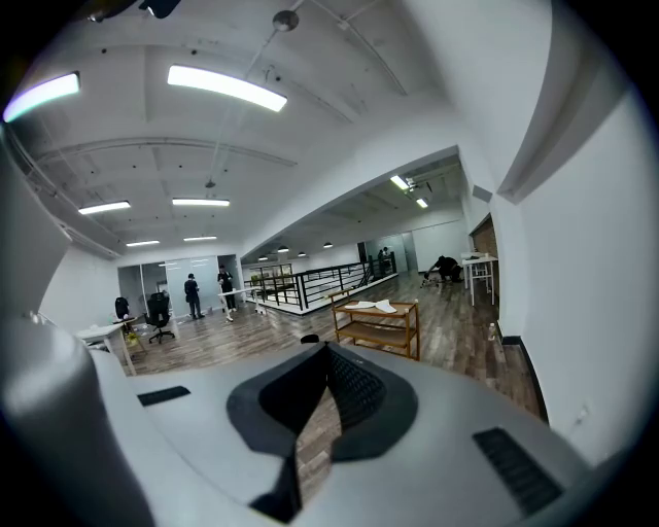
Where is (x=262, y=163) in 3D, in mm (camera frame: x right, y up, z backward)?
(-1440, 2281, -2876)

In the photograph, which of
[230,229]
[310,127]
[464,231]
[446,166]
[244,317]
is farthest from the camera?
[230,229]

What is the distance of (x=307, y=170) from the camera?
9.172 feet

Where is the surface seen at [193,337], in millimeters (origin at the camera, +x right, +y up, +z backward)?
(-2956, -1525, -2601)

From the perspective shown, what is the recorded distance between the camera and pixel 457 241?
469.4 cm

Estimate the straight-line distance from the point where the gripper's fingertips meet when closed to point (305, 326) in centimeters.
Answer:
292.0

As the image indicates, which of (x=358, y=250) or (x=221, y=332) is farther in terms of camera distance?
(x=358, y=250)

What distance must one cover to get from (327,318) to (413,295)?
216.7cm

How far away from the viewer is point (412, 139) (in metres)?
1.427

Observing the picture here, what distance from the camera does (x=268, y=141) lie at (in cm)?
219.3

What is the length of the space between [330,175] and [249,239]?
4.476 meters

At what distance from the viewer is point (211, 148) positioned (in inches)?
78.72

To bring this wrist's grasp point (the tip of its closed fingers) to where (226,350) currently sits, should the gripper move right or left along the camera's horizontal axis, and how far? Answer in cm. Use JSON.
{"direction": "left", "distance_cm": 160.5}

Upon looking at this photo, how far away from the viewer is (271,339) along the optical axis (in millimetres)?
2396

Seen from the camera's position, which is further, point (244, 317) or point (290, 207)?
point (244, 317)

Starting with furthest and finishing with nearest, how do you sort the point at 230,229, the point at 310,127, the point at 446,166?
1. the point at 230,229
2. the point at 446,166
3. the point at 310,127

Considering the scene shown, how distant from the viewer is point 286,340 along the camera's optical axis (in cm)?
230.4

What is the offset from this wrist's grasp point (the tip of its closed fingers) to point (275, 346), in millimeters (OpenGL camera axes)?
(-778, -1124, -2009)

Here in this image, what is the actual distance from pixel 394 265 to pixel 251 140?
18.698 ft

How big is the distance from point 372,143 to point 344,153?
506 mm

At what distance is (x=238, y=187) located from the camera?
3597 millimetres

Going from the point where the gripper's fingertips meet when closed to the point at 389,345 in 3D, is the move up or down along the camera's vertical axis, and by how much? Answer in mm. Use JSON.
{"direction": "down", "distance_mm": 493}

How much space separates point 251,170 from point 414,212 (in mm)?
5782

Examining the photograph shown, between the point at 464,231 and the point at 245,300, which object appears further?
the point at 245,300

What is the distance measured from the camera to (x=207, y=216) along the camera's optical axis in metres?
4.755

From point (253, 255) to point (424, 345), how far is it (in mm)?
5863

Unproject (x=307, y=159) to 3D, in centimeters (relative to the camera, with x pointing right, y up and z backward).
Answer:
(-41.5, 217.5, -273.5)
